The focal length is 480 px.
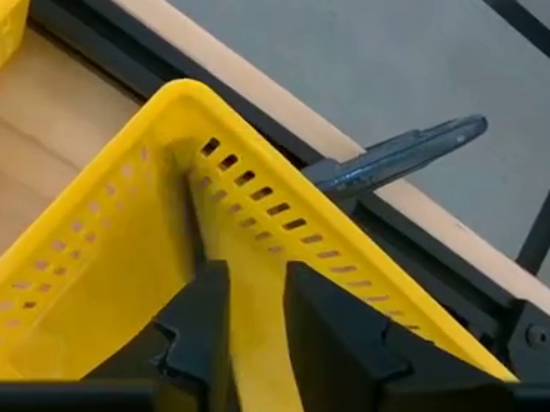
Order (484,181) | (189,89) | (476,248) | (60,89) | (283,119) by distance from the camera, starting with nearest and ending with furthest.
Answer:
(189,89), (60,89), (283,119), (476,248), (484,181)

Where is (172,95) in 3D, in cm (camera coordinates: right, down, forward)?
(-2.7, -2.9, 12.4)

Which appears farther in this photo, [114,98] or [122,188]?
[114,98]

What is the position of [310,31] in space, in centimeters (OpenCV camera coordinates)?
(8.0, -40.7, 113.6)

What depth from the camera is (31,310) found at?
14.3 centimetres

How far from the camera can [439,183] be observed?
121.7 cm

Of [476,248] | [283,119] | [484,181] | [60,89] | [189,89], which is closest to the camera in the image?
[189,89]

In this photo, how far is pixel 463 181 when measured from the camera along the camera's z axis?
1240 mm

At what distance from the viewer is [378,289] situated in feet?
0.48

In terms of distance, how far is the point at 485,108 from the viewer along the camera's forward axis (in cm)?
128.2

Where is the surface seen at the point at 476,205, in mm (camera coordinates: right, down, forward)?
(489, -3, 1248)

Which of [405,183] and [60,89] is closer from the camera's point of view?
[60,89]

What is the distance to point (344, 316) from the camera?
8.1 cm

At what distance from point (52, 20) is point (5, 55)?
20 millimetres

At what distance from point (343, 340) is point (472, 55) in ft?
4.47

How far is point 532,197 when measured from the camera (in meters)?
1.31

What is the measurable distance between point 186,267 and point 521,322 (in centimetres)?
13.3

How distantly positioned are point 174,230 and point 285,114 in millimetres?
62

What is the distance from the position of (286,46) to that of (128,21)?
1001 mm

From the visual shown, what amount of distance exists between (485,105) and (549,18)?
13.43 inches

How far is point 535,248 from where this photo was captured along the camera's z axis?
1293 millimetres

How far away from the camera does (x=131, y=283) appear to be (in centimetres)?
16.5

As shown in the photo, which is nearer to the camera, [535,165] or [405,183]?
[405,183]
